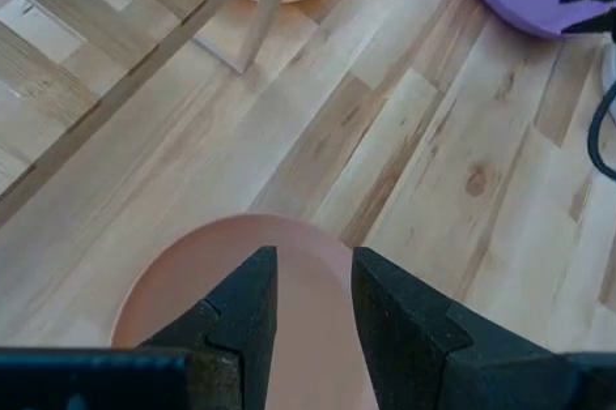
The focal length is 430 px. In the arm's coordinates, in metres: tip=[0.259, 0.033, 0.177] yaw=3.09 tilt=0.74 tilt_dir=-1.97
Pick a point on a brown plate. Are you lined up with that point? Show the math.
Brown plate: pixel (321, 393)
Spot straight below the gripper: (212, 313)
Gap right in the image ≈ 0.078 m
Gap up in the image ≈ -0.052 m
Image right, in the arm's axes = (cos(yaw), sin(yaw)) = (cos(3.09), sin(3.09)) = (-0.999, 0.052)
Image up, in the arm's axes = (-sin(yaw), cos(yaw)) = (-0.052, -0.999)
Move = gap right * image right + gap up * image up = 0.078 * (-0.999, 0.052) + (-0.052) * (-0.052, -0.999) = (-0.075, 0.056) m
Target = tip + move = (0.259, 0.033) + (-0.075, 0.056) = (0.184, 0.089) m
Length of the move = sqrt((-0.075)^2 + 0.056^2) = 0.094 m
Lined up (within 0.02 m)? 0.094 >= 0.02, so no
